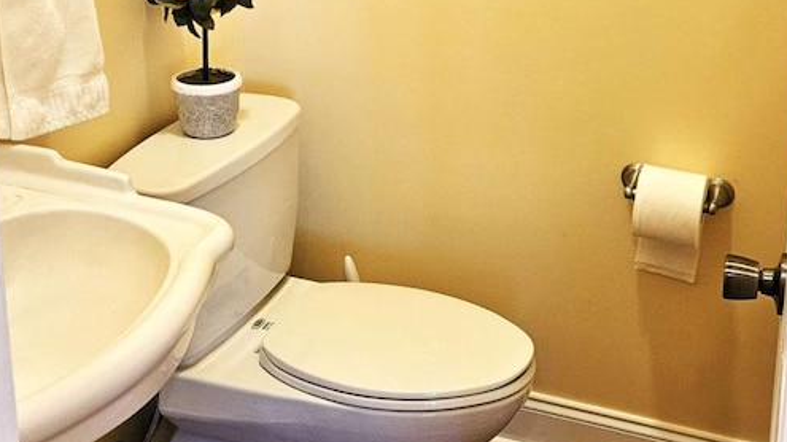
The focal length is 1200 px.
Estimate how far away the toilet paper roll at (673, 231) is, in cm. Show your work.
Endpoints: (673, 169), (661, 277)
Real size ≈ 18.9 cm
Apparent size = √((673 - 661)² + (277 - 169)²) = 109 px
Depth = focal length · real size / apparent size = 1200 · 18.9 / 109 = 208.1 cm
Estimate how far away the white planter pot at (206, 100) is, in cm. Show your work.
Endpoints: (212, 68), (211, 140)
Real size ≈ 12.5 cm
Apparent size = √((212 - 211)² + (140 - 68)²) = 72 px
Depth = focal length · real size / apparent size = 1200 · 12.5 / 72 = 208.3 cm
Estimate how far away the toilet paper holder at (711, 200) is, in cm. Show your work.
Endpoints: (620, 181), (735, 201)
Real size ≈ 20.3 cm
Apparent size = √((735 - 620)² + (201 - 181)²) = 117 px
Depth = focal length · real size / apparent size = 1200 · 20.3 / 117 = 208.2 cm
